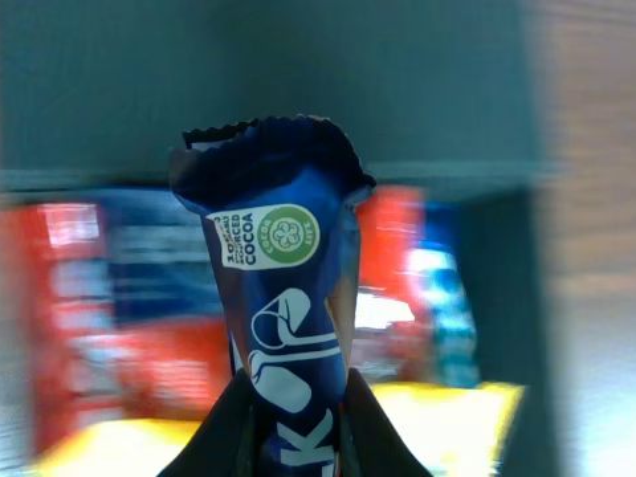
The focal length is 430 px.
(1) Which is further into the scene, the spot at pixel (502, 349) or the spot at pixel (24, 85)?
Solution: The spot at pixel (502, 349).
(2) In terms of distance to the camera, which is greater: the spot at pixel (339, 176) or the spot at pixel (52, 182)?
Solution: The spot at pixel (52, 182).
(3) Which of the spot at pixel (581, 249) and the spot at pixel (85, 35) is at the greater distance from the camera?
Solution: The spot at pixel (581, 249).
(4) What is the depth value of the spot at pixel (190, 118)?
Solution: 0.132 metres.
